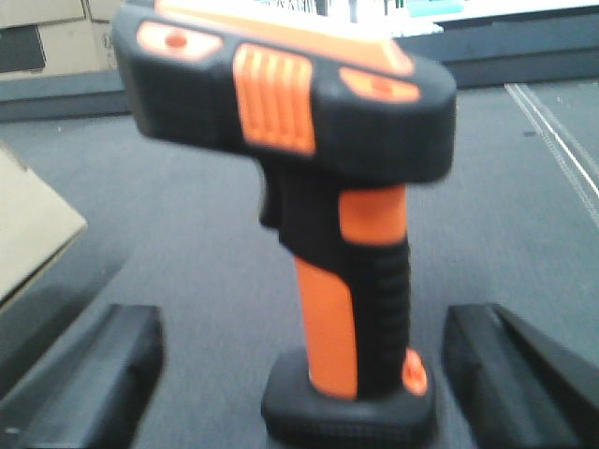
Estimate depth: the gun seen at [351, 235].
I'd say 156mm.

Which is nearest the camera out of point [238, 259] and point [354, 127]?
Point [354, 127] is nearer the lens.

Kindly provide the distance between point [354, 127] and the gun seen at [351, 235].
My estimate is 43mm.

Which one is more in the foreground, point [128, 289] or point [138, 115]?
Point [138, 115] is closer to the camera.

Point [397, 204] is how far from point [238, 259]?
That's roughly 207mm.

